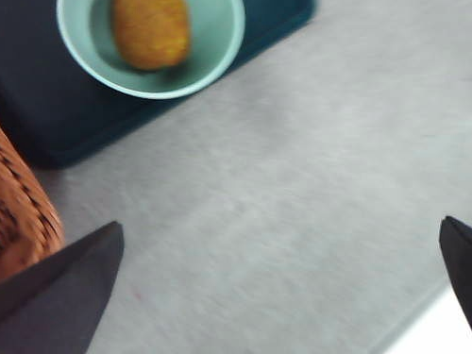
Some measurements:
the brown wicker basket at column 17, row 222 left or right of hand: left
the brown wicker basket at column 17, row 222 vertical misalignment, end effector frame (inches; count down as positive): 3.4
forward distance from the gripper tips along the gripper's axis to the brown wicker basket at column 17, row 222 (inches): 5.5
